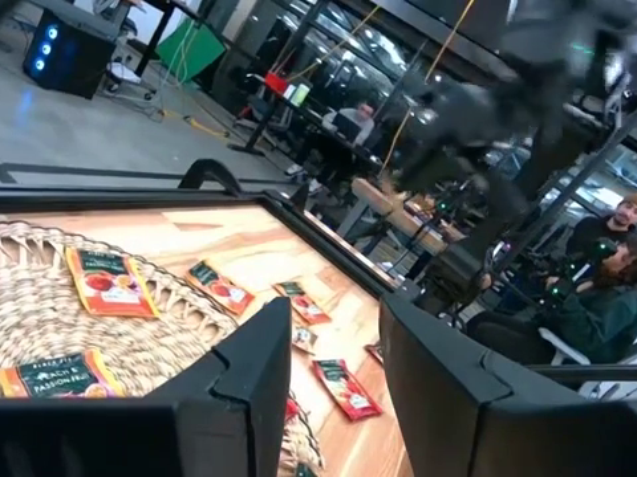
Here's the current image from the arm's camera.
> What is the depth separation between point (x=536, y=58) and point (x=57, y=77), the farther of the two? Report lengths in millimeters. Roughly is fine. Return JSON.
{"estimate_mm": 2645}
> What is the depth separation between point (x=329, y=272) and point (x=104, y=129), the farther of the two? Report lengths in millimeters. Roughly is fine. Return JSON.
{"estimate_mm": 2234}
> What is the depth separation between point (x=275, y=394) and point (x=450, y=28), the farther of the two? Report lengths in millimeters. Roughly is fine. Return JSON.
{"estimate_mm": 3454}
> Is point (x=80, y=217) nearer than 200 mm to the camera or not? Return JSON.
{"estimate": false}
